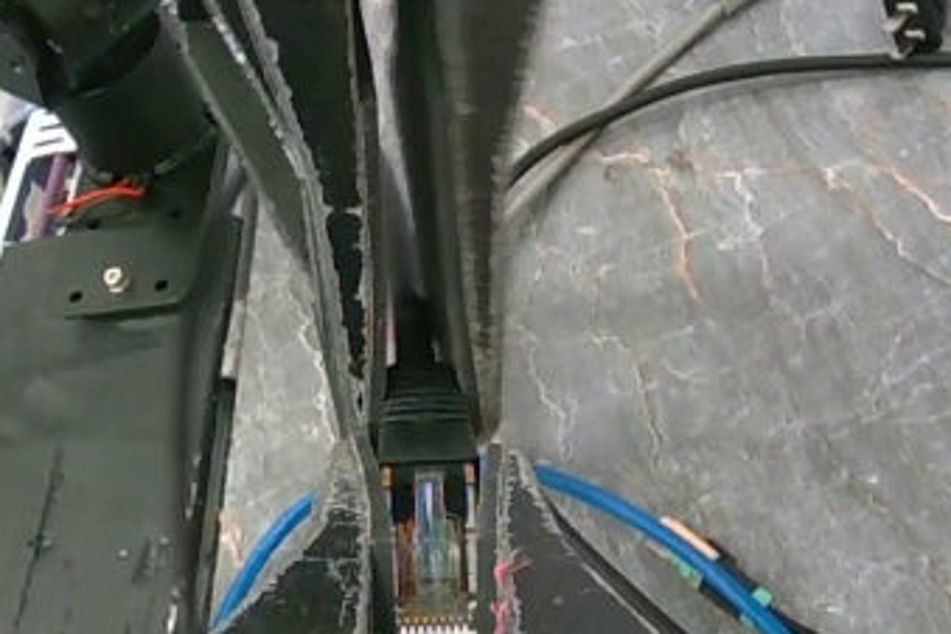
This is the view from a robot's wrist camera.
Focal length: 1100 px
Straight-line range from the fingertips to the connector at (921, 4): 38.1 centimetres.
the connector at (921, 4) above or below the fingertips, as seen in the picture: Above.
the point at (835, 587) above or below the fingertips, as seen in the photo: Below.
